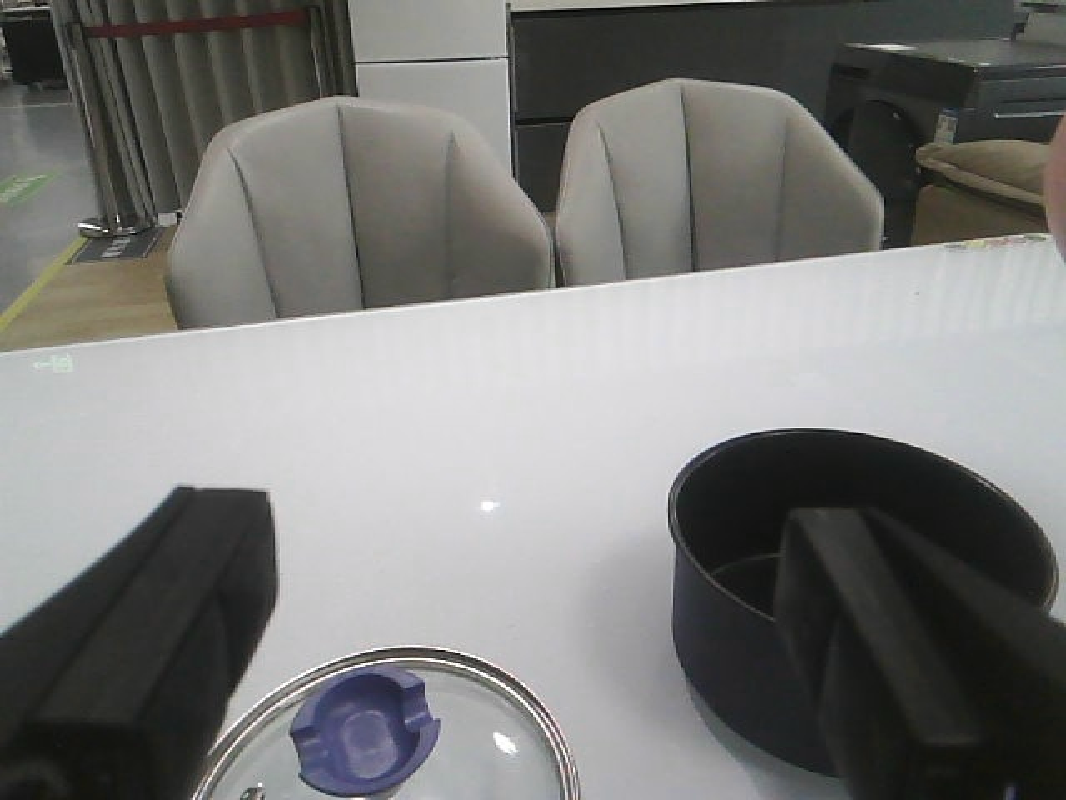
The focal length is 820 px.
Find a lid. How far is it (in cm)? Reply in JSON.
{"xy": [402, 724], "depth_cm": 34.6}
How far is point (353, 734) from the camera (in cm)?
34.3
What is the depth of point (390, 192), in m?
1.11
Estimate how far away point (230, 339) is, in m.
0.82
